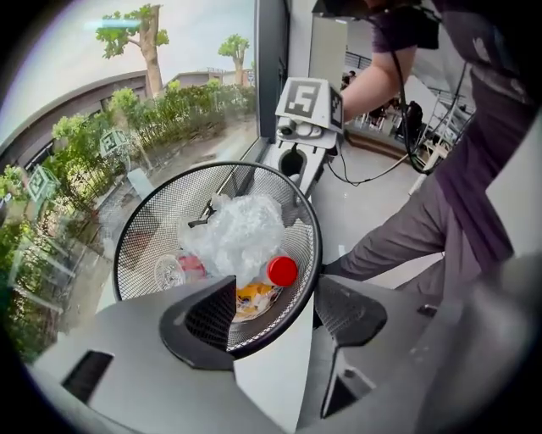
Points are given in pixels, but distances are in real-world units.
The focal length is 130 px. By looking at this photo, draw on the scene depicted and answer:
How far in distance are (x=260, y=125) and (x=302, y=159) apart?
0.77 metres

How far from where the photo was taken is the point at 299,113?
0.15 meters

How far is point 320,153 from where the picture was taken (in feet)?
0.57

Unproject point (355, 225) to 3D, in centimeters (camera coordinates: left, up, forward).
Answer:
(-70.1, -8.6, 97.5)

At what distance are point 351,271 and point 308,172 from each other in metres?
0.46

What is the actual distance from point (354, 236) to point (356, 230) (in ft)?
0.18

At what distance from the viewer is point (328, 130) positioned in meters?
0.15

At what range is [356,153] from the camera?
70.69 inches

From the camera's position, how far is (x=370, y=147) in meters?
1.88

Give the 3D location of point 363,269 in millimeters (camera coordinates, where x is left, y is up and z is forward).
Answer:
(-327, -192, 384)

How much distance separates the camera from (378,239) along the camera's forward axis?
0.32m

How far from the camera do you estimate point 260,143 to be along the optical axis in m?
0.76

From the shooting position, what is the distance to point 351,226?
970 millimetres

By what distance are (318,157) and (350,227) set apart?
1.00 meters

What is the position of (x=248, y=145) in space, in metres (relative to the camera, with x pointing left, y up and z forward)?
(0.151, 0.446, 0.743)

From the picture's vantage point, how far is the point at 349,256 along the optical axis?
45.3 centimetres
